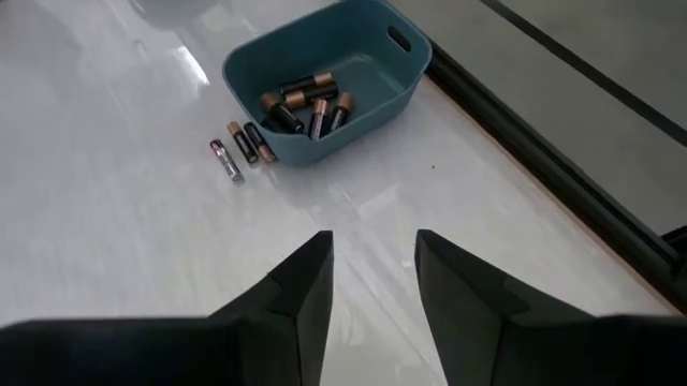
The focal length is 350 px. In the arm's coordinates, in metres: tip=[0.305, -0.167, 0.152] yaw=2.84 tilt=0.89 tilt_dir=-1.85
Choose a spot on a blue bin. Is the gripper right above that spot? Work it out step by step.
Blue bin: at (368, 94)
Spot straight below the gripper: (365, 330)
Gap right in the image ≈ 0.009 m
Gap up in the image ≈ 0.207 m
Image right, in the arm's axes = (cos(yaw), sin(yaw)) = (cos(2.84), sin(2.84)) = (-0.955, 0.297)
Image up, in the arm's axes = (-sin(yaw), cos(yaw)) = (-0.297, -0.955)
Move = gap right · image right + gap up · image up = 0.009 · (-0.955, 0.297) + 0.207 · (-0.297, -0.955) = (-0.070, -0.195) m
New position = tip + move = (0.305, -0.167) + (-0.070, -0.195) = (0.235, -0.362) m
Length of the move = √((-0.070)² + (-0.195)²) = 0.207 m
Lined up (within 0.02 m)? 0.207 ≥ 0.02, so no
